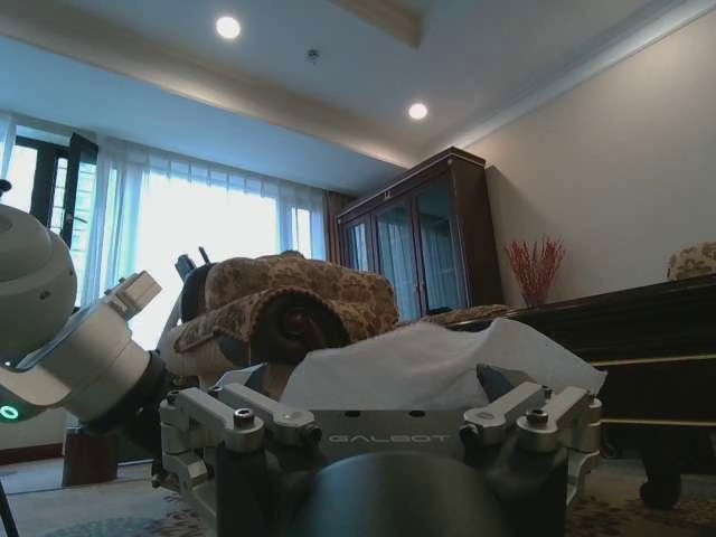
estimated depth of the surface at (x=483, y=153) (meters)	3.6
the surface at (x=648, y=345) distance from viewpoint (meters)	0.7
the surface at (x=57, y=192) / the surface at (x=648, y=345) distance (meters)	3.8
